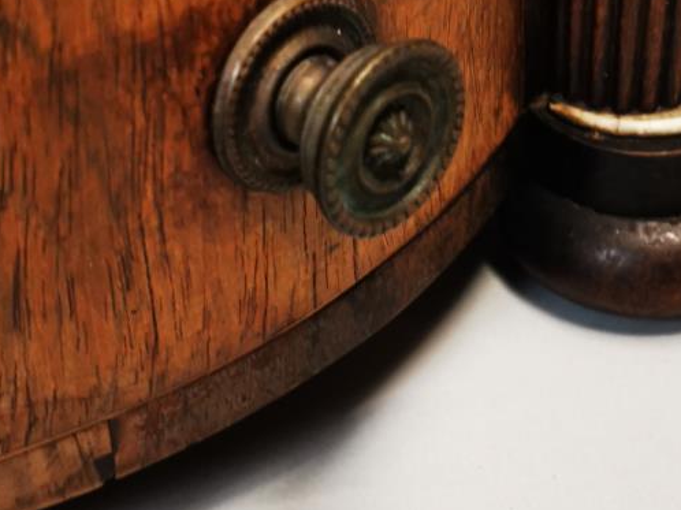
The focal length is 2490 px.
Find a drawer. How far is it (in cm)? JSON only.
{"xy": [95, 90], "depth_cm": 33.8}
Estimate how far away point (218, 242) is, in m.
0.364
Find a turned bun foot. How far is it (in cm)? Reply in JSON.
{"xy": [650, 212], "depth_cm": 42.5}
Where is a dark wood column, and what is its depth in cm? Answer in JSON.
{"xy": [648, 3], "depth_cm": 41.5}
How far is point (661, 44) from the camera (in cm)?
41.9
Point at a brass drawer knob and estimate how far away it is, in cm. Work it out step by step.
Pixel: (337, 110)
Edges: (230, 54), (445, 164)
Size in pixels = sqrt((445 - 230)**2 + (164 - 54)**2) = 242 px
Physical size ~ 3.4 cm
Distance = focal length * physical size / size in pixels = 2490 * 3.4 / 242 = 35.0 cm
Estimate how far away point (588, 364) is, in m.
0.426
